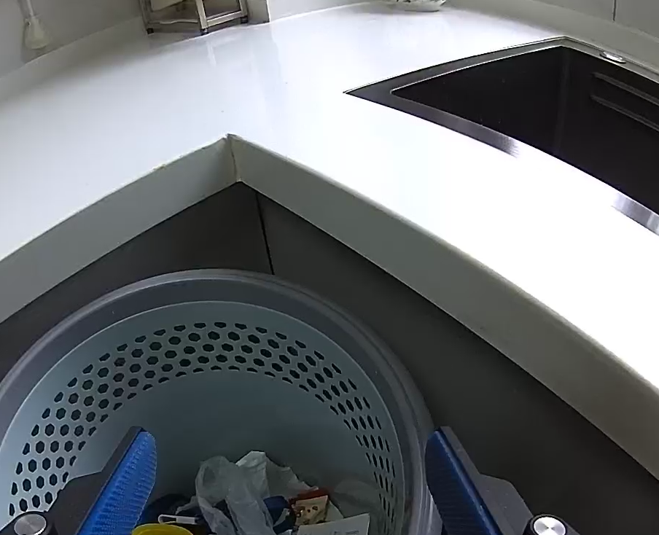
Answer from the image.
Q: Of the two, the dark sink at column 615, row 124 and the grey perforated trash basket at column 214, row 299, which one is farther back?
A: The dark sink.
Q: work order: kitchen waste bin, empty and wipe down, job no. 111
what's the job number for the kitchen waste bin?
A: job no. 111
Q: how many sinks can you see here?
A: there is one sink.
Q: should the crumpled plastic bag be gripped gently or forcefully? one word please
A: gently
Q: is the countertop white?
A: yes, the countertop is white.
